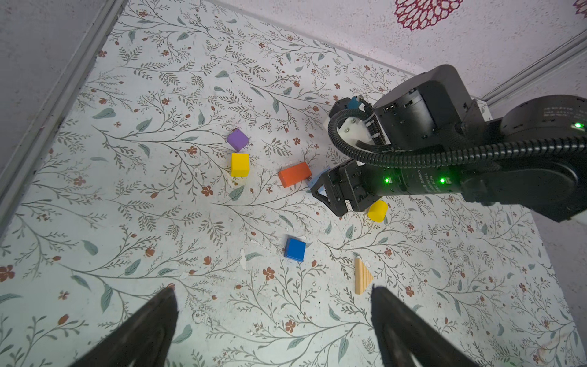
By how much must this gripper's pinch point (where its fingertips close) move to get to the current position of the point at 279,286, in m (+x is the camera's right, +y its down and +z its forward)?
(0.005, 0.106, 0.237)

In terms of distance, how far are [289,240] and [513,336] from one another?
514mm

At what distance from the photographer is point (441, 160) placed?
0.177 m

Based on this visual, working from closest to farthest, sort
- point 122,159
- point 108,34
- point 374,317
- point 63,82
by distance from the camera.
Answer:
point 374,317 < point 122,159 < point 63,82 < point 108,34

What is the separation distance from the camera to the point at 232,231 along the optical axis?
0.339 metres

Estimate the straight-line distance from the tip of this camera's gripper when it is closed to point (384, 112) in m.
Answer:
0.194

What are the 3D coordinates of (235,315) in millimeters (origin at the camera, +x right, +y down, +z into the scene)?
(-60, 183, 300)

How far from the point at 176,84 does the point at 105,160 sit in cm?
18.5

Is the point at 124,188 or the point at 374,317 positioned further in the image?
the point at 124,188

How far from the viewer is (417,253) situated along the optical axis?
426 millimetres

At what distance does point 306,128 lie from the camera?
458 millimetres

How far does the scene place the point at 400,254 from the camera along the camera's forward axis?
41.3 cm

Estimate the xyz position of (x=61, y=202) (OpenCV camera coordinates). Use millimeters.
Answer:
(-302, 28, 288)

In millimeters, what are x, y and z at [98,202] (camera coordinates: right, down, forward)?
(-260, 28, 301)

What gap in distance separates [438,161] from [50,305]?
1.480 ft

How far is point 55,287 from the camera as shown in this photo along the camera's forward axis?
257mm

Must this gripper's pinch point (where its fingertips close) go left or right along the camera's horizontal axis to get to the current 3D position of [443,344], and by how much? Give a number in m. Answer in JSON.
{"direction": "right", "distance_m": 0.050}

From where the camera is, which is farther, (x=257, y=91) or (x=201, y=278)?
(x=257, y=91)

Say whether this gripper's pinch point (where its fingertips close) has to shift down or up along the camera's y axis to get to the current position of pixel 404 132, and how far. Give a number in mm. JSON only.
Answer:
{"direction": "up", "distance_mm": 96}

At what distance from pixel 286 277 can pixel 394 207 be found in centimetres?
28.5

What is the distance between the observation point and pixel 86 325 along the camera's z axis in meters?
0.253

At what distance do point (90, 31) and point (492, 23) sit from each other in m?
0.986

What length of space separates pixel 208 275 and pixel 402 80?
0.721 meters

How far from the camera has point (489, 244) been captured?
49.4cm

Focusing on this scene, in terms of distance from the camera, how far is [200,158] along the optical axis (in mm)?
367

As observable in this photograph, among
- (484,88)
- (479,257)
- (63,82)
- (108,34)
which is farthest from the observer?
(484,88)
